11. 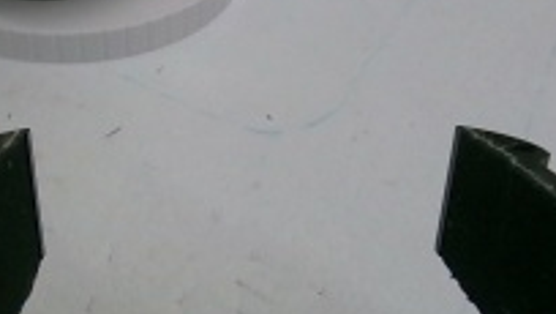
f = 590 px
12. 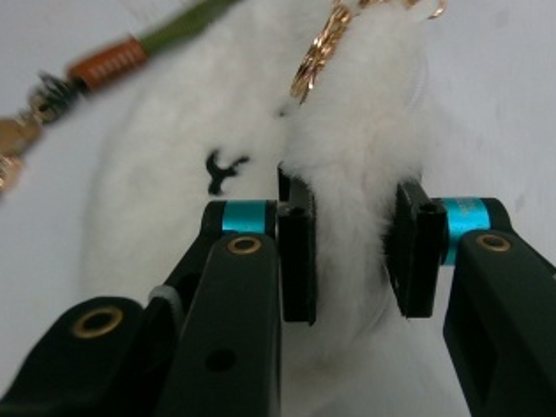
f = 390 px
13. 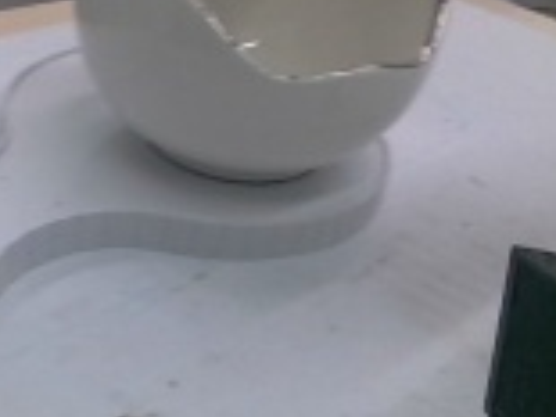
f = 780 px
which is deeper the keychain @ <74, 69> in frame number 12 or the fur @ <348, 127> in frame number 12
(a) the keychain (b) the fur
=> a
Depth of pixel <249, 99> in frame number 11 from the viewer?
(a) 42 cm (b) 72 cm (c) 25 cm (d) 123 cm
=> c
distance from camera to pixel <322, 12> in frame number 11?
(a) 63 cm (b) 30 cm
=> b
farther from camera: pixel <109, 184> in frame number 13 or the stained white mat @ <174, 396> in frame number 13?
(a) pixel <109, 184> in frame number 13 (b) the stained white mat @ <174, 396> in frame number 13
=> a
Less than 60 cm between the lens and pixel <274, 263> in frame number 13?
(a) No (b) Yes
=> b
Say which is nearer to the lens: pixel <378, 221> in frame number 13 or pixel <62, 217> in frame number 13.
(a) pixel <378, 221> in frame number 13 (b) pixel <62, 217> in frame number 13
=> b
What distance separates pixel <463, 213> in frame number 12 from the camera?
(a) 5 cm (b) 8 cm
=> b
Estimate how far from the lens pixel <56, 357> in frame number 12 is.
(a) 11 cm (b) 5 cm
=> b
